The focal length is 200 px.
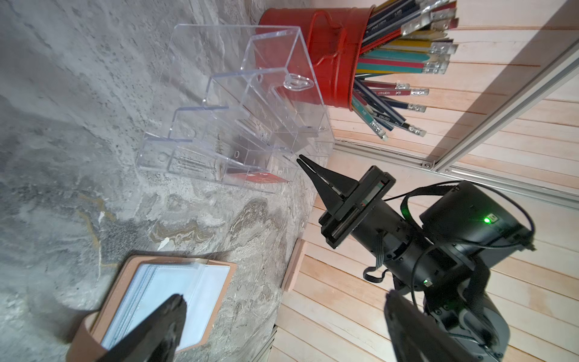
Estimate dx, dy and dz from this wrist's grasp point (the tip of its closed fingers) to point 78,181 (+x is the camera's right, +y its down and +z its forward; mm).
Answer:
(-122, -54, 27)

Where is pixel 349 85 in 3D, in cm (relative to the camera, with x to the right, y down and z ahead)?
(6.6, -9.6, 20.5)

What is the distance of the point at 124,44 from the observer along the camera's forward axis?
0.406ft

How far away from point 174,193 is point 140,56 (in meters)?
0.10

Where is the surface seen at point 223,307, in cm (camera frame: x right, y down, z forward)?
(-9.9, 18.7, 33.6)

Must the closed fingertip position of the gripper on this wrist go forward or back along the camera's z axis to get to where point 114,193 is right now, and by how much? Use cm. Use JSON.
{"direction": "forward", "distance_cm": 4.7}

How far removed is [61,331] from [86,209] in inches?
3.13

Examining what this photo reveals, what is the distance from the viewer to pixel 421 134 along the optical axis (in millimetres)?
231

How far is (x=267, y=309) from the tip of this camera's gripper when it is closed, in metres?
0.57

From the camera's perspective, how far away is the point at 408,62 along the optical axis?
0.636ft

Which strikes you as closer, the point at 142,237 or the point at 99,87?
the point at 99,87

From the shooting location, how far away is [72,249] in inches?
5.03

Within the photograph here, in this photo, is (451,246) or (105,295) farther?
(451,246)

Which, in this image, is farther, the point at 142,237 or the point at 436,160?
the point at 436,160

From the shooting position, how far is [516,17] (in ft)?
0.98

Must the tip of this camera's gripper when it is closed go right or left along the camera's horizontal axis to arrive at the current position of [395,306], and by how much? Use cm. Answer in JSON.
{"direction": "right", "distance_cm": 4.7}

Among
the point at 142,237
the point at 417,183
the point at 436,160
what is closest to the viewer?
the point at 142,237

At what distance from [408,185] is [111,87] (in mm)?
867

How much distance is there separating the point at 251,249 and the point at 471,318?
301mm

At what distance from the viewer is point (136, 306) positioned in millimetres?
172

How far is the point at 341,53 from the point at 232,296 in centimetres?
36.8

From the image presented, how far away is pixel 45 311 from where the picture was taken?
0.12 meters

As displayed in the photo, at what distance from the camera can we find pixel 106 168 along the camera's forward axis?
0.13 metres

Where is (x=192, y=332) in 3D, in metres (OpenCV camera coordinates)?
(-0.112, 0.168, 0.250)

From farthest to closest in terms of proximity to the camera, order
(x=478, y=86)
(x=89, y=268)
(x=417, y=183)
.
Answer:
1. (x=417, y=183)
2. (x=478, y=86)
3. (x=89, y=268)

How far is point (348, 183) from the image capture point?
0.23 m

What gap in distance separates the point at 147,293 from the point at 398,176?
2.745 ft
